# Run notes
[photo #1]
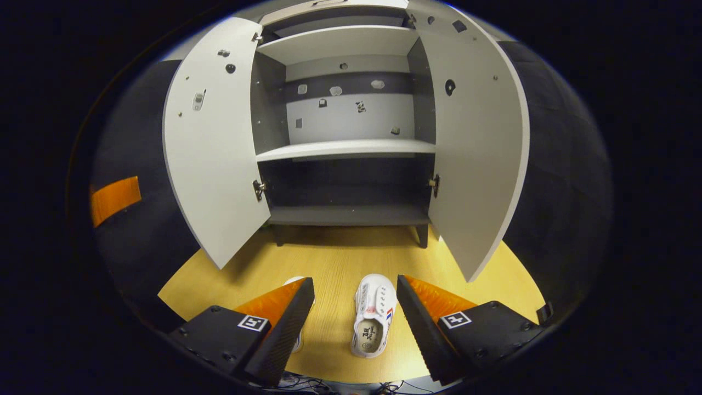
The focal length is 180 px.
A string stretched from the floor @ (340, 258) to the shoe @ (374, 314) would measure 25 cm.
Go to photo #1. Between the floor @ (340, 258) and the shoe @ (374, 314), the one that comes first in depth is the shoe.
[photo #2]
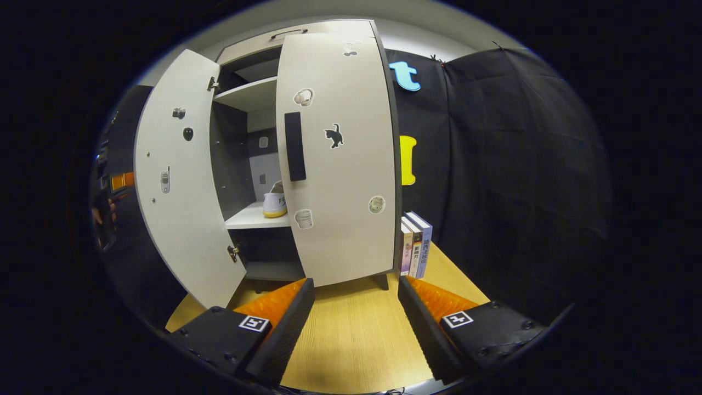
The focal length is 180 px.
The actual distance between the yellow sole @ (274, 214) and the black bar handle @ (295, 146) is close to 23 cm.
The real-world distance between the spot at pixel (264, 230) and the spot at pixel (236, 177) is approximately 31 cm.
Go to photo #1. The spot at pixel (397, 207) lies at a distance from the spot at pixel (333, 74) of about 61 cm.
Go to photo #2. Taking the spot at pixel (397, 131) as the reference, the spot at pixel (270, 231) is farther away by 35 cm.
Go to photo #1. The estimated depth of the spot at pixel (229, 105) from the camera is 26 cm.
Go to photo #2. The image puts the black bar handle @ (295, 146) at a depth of 31 cm.
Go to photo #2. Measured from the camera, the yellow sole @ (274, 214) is 44 cm away.
